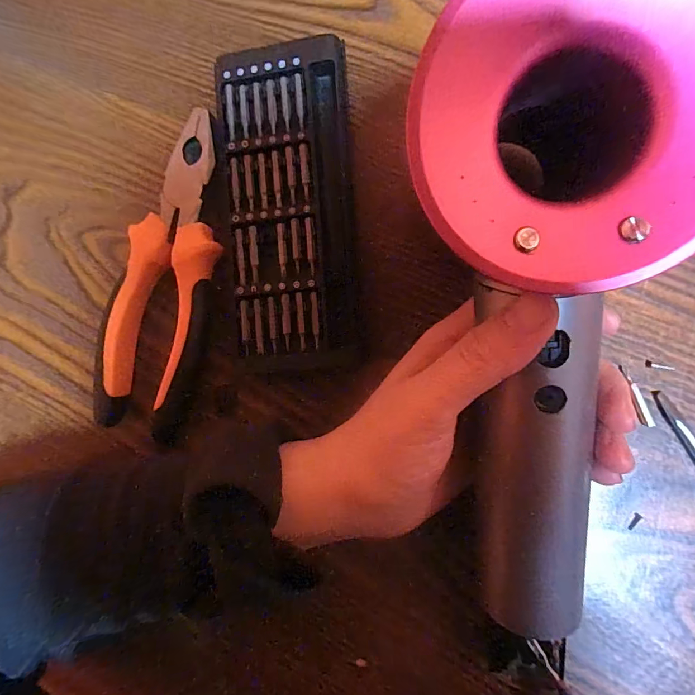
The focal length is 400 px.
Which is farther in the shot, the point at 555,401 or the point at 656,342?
the point at 656,342

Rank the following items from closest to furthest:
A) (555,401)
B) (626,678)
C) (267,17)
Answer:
(555,401), (626,678), (267,17)

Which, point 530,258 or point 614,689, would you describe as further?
point 614,689

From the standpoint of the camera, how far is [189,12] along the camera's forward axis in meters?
0.212

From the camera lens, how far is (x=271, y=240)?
19.0 cm

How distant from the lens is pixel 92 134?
0.218m

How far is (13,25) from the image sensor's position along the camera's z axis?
22.6 centimetres

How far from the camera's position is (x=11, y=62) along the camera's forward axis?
22.5 cm

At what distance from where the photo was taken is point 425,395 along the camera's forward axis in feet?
0.411

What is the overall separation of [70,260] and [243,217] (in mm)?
104

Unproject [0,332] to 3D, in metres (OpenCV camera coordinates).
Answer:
(-0.190, -0.008, 0.220)

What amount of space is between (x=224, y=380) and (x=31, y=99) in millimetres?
192

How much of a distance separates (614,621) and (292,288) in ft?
0.684

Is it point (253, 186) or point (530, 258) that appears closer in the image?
point (530, 258)

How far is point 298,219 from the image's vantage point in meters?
0.189

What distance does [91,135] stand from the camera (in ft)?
0.715

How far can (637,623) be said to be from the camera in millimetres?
177

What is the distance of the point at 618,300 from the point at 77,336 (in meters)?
0.269

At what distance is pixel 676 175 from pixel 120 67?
0.258 metres

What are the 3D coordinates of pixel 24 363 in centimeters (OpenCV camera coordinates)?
(-17.6, 0.9, 21.9)

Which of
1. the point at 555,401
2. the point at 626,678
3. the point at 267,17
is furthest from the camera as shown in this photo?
the point at 267,17

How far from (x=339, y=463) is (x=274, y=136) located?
5.99 inches

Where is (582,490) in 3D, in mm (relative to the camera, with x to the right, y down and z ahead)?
(83, 50, 141)
